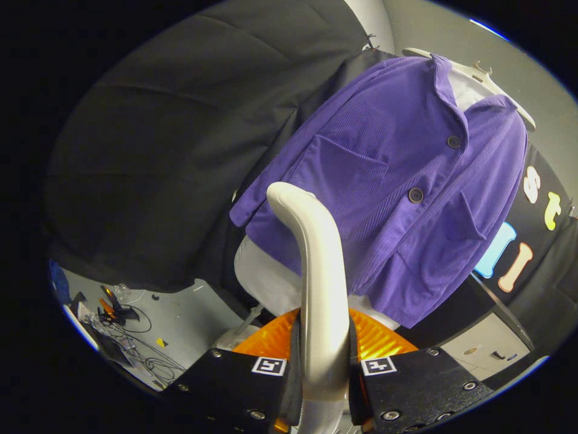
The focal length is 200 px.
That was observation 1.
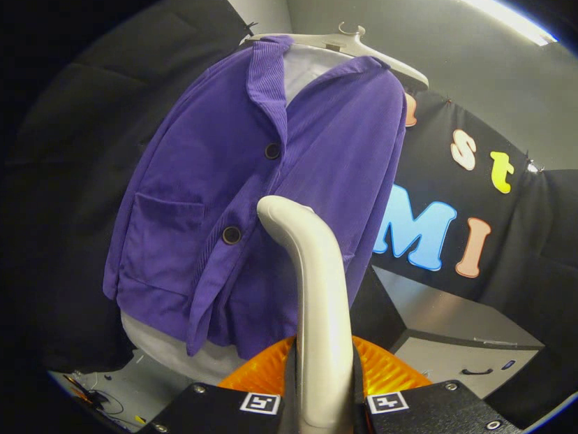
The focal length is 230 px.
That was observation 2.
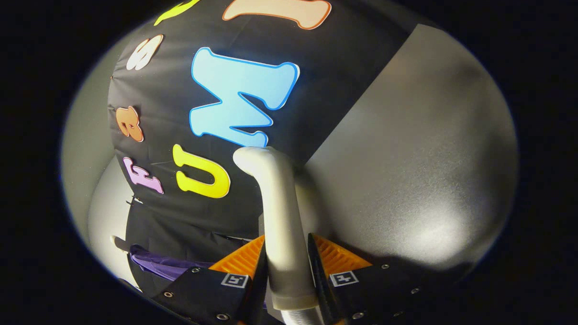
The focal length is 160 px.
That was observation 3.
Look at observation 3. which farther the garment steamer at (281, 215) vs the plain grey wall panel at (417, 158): The garment steamer.
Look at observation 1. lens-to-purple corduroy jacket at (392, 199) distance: 21.5 cm.
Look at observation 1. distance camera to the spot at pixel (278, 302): 28.7 cm.
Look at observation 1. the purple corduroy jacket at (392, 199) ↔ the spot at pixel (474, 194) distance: 12.5 cm.
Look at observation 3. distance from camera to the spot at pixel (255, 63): 29.7 cm.
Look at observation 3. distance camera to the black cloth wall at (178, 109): 38.7 cm.
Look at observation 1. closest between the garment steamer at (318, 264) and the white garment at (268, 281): The garment steamer.
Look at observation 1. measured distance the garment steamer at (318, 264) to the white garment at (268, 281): 19.1 cm.
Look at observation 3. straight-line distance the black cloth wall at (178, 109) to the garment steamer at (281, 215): 50.2 cm.
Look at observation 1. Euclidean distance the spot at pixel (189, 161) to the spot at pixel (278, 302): 64.0 cm.
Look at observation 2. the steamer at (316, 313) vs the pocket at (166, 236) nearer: The steamer.
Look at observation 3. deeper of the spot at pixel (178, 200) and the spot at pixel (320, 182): The spot at pixel (178, 200).
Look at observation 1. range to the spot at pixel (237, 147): 71.9 cm.
